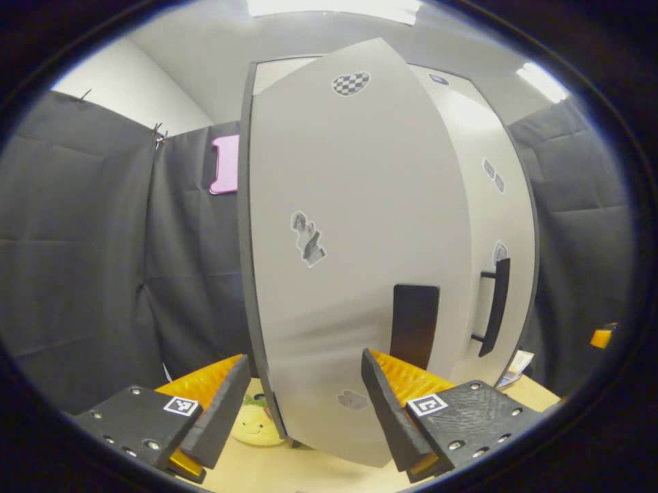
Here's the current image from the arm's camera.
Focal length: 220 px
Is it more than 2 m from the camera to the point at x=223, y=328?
No.

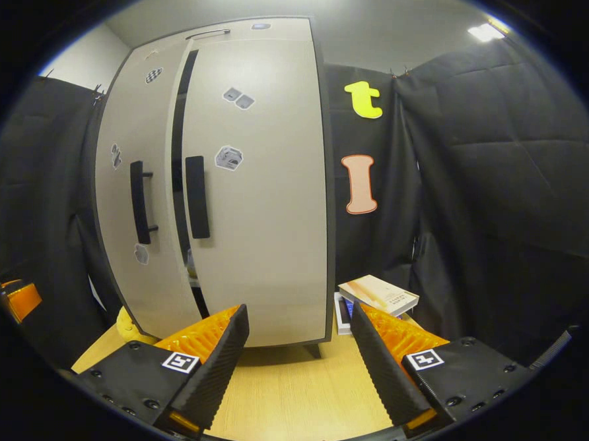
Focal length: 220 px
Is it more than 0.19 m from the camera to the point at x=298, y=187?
Yes.

